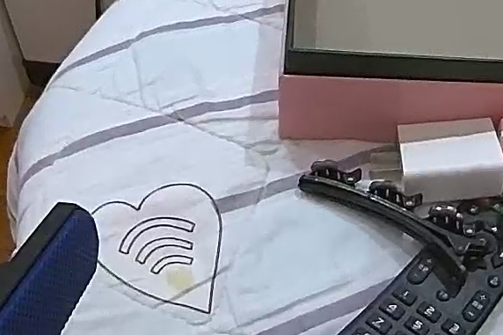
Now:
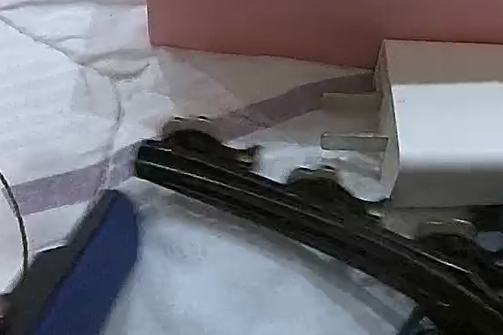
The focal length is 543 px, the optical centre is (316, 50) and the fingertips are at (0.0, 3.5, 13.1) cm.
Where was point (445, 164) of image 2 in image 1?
[428, 177]
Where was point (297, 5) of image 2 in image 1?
[352, 112]
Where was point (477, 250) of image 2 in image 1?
[451, 220]
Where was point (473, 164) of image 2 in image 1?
[442, 177]
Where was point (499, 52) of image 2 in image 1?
[460, 124]
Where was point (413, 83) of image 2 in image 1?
[412, 143]
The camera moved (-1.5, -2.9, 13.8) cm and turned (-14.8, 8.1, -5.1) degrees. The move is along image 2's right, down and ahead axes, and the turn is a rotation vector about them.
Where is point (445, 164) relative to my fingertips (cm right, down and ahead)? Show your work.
Match in image 1: (428, 177)
Lens distortion: small
Without the rotation = (428, 177) rotated by (14.8, -8.1, 5.1) degrees = (342, 39)
Disparity in y = 39 − 164 = -125 px
Pixels from centre = 39 − 50 = -11 px
Depth = (focal length × move down − pixels from centre × move ahead) / disparity = (543 × (-2.9) − (-11) × 13.8) / (-125) = (-1574.7 − (-151.8)) / (-125) = -1422.9 / (-125) = 11.4 cm
Right of the camera = (x − centre x) × depth / focal length = (445 − 316) × 11.4 / 543 = 2.7 cm
Down from the camera = (y − centre y) × depth / focal length = (164 − 50) × 11.4 / 543 = 2.4 cm
Offset = (right, down, depth) − fingertips = (2.7, 2.4, 11.4) − (0.0, 3.5, 13.1) = (2.7, -1.1, -1.7) cm
Is that point where the fingertips would close? maybe
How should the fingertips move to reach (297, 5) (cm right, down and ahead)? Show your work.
Match in image 1: (352, 112)
Lens distortion: small
Without the rotation = (352, 112) rotated by (14.8, -8.1, 5.1) degrees = (275, -30)
Disparity in y = -30 − 5 = -35 px
Pixels from centre = -30 − 50 = -80 px
Depth = (focal length × move down − pixels from centre × move ahead) / disparity = (543 × (-2.9) − (-80) × 13.8) / (-35) = (-1574.7 − (-1104)) / (-35) = -470.7 / (-35) = 13.4 cm
Right of the camera = (x − centre x) × depth / focal length = (297 − 316) × 13.4 / 543 = -0.5 cm
Down from the camera = (y − centre y) × depth / focal length = (5 − 50) × 13.4 / 543 = -1.1 cm
Offset = (right, down, depth) − fingertips = (-0.5, -1.1, 13.4) − (0.0, 3.5, 13.1) = (-0.5, -4.6, 0.3) cm
Is that point where the fingertips would close? no
